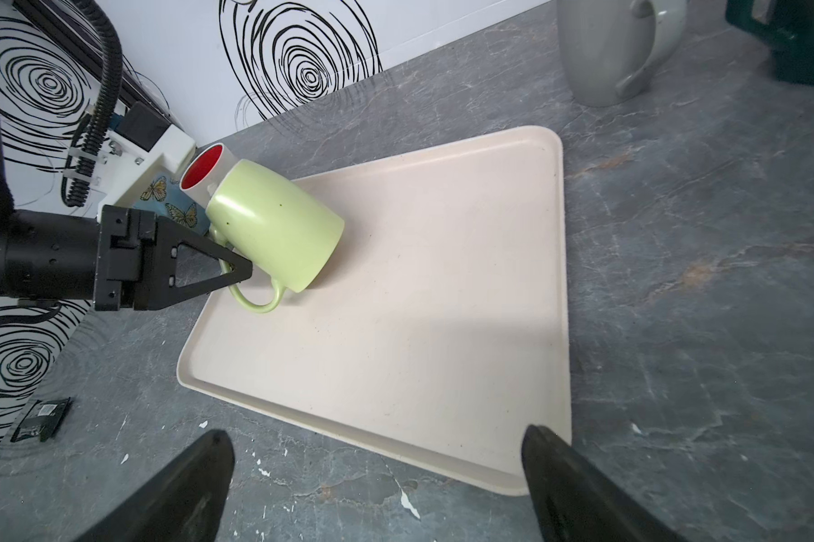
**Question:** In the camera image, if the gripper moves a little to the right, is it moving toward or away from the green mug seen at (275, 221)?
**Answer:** Away from.

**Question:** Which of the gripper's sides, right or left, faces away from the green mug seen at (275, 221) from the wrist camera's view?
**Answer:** Right.

